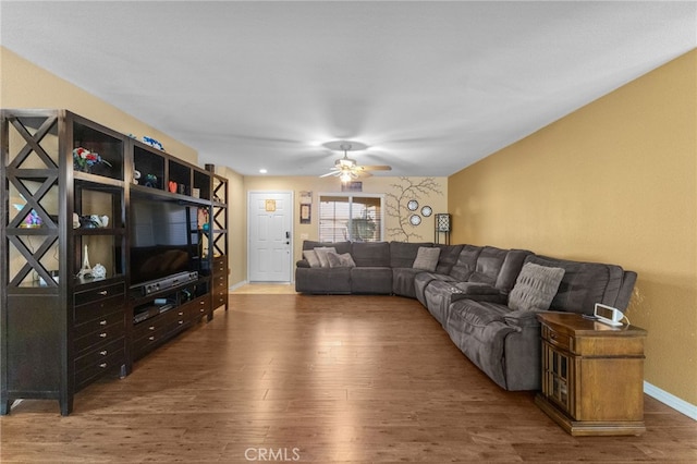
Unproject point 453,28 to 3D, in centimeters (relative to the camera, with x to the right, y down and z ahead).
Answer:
(65, -125, 186)

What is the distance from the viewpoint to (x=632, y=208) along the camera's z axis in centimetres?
248

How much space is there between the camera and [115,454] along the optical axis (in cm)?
170

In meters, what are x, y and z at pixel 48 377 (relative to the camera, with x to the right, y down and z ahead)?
(-2.03, 0.98, 2.04)

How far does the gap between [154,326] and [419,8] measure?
11.2ft

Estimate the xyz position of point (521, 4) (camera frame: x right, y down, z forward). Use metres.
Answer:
(0.95, -1.25, 1.66)

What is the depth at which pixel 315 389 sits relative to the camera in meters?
2.37

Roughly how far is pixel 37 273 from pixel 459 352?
3562 millimetres

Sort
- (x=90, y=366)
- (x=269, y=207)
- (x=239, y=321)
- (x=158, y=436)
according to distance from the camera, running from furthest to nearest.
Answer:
(x=269, y=207) → (x=239, y=321) → (x=90, y=366) → (x=158, y=436)

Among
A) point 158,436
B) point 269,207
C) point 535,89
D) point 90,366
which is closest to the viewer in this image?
point 158,436

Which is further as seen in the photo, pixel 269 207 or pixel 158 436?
pixel 269 207

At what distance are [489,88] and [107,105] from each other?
3682 millimetres

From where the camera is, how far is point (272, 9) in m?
1.71

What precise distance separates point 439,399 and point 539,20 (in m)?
2.57

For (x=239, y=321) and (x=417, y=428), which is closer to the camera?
(x=417, y=428)

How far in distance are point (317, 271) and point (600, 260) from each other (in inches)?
169

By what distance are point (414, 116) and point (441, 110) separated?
0.29 metres

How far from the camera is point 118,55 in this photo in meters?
2.17

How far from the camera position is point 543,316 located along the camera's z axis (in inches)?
85.6

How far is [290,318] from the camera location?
13.9 feet

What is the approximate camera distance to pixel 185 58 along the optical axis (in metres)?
2.20

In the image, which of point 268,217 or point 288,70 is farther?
point 268,217

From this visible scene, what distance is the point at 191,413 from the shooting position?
2.06m
